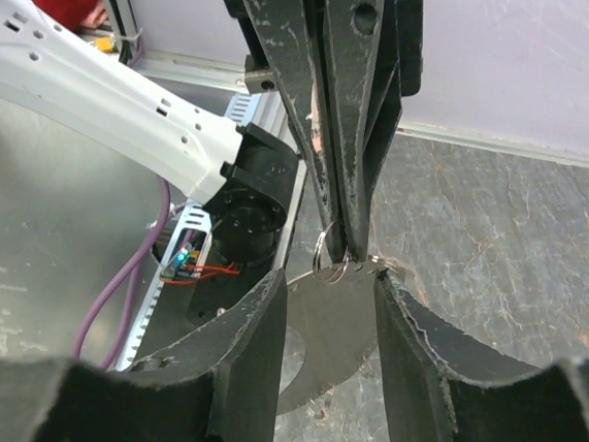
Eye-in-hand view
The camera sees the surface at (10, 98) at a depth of 331 mm.
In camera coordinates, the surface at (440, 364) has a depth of 71 mm.
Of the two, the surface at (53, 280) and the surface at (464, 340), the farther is the surface at (53, 280).
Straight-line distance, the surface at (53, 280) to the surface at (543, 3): 634 mm.
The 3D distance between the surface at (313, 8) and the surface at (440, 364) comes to 117 mm.
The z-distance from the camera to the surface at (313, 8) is 143 mm.
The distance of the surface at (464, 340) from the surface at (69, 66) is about 331 mm.
